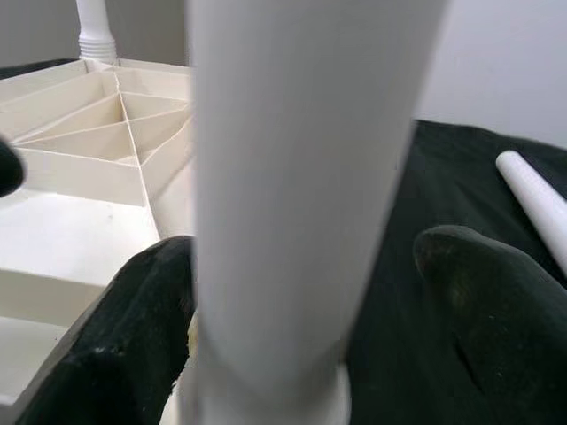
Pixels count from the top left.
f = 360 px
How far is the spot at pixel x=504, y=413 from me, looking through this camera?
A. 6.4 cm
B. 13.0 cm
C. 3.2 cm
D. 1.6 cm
A
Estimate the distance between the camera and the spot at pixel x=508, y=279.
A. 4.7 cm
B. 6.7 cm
B
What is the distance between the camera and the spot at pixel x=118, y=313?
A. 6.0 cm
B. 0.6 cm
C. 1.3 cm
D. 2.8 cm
A
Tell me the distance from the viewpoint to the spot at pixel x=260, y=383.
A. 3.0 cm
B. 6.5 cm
B
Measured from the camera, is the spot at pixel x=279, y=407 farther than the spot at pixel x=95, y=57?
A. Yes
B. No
B
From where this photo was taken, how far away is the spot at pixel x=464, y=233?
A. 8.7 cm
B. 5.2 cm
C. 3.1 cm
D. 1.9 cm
A
